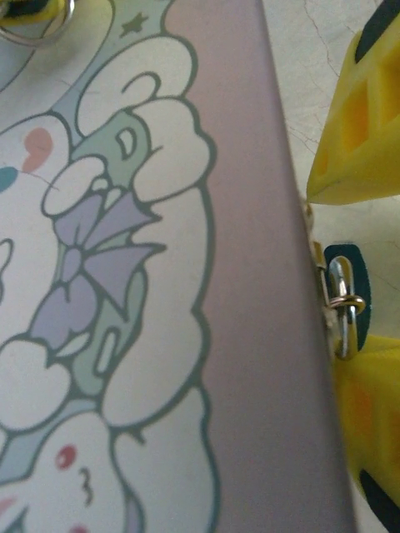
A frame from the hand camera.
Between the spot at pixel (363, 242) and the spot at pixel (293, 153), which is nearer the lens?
spot at pixel (363, 242)
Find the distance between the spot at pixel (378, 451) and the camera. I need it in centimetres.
5.7
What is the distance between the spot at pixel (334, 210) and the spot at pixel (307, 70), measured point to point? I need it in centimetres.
7.2
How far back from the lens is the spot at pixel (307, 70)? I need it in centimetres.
14.0
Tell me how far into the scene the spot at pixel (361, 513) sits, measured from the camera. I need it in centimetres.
8.0
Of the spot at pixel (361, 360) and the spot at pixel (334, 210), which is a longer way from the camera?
spot at pixel (334, 210)
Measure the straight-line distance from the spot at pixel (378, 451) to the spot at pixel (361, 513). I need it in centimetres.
3.6
